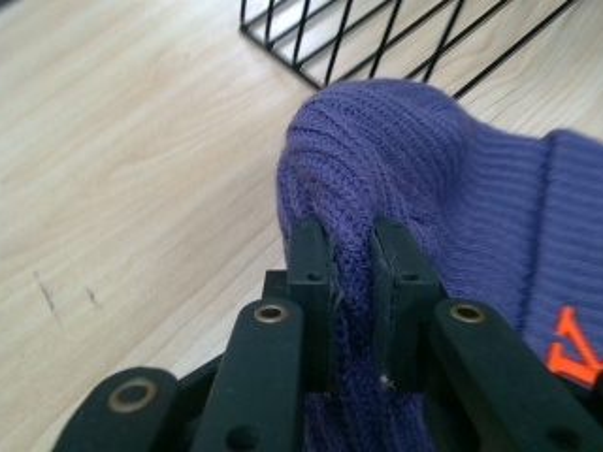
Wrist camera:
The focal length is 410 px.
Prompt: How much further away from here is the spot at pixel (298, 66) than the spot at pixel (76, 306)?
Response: 5.4 cm.

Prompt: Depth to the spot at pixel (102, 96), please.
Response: 29.5 cm.

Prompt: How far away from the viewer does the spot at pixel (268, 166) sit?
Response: 24.9 cm.

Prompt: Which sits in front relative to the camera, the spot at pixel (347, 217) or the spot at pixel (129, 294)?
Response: The spot at pixel (347, 217).

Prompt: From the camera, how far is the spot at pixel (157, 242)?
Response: 23.7 cm.

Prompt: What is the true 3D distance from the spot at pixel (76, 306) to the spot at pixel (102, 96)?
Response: 15.6 cm.

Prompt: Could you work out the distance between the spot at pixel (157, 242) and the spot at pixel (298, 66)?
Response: 15.0 cm.

